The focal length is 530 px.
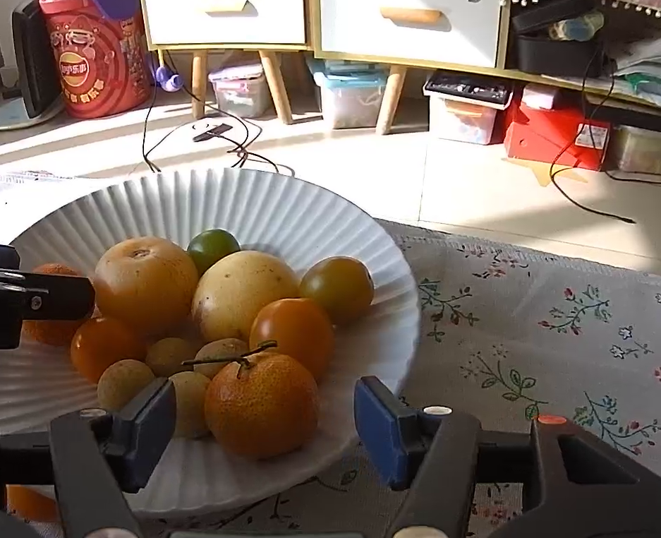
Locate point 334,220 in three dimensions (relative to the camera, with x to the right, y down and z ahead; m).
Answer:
(0.002, -0.025, 0.267)

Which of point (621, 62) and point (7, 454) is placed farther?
point (621, 62)

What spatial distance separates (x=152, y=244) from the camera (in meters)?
0.233

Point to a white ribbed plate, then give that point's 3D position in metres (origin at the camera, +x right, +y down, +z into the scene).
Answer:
(269, 195), at (-0.033, -0.040, 0.285)

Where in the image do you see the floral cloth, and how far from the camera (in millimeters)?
(621,352), 244 millimeters

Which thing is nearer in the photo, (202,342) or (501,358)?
(202,342)

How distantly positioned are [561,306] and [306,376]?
6.76 inches

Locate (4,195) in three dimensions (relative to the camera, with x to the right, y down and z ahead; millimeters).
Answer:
(-247, -57, 344)

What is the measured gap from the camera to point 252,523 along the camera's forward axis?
175mm

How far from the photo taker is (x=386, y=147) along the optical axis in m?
1.091

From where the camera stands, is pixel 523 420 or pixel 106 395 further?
pixel 523 420

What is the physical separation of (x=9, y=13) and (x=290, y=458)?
180.4 centimetres

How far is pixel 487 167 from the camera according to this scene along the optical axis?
3.404ft

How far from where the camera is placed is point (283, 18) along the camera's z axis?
0.978 meters

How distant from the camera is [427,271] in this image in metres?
0.283

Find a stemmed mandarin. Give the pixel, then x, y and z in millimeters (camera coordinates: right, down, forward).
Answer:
[262,405], at (-20, 41, 155)

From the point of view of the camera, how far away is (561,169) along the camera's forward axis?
3.404 feet

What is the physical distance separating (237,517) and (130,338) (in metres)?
0.084

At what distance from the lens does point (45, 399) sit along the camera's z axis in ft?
0.619

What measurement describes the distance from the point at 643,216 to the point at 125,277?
1.012 meters
